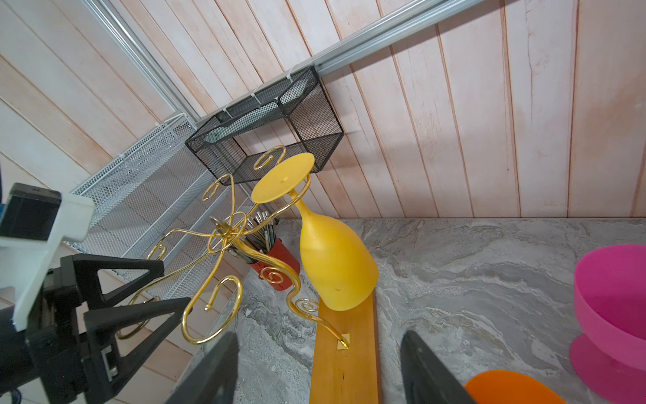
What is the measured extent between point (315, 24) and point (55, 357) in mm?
495

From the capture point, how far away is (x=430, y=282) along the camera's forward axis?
0.47 metres

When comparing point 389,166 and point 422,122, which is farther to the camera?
point 389,166

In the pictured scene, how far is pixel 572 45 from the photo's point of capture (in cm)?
31.1

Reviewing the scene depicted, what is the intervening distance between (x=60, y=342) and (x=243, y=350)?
19.3 centimetres

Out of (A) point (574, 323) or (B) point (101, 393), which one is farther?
(A) point (574, 323)

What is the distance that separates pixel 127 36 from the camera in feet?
1.93

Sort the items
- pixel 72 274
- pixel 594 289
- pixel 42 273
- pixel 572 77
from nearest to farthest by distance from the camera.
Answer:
pixel 42 273 → pixel 72 274 → pixel 594 289 → pixel 572 77

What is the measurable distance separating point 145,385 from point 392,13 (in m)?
0.91

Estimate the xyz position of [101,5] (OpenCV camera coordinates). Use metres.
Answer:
(-0.501, -0.419, 0.551)

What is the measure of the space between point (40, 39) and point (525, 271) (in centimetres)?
100.1

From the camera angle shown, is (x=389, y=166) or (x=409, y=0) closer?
(x=409, y=0)

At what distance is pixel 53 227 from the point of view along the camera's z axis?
17.8 centimetres

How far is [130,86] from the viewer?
2.005 feet

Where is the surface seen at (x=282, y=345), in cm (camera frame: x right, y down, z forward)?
(-8.8, 28.8, 53.0)

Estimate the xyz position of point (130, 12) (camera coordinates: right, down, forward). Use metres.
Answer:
(-0.442, -0.408, 0.561)

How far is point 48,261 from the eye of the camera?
177 mm

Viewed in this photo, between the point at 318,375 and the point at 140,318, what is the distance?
0.34 meters

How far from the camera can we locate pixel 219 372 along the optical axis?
0.07 m

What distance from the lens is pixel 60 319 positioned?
0.20 m

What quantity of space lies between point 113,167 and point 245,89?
0.32 m

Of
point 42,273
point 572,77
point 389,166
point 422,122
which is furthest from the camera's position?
point 389,166

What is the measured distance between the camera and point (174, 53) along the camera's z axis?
0.59 metres
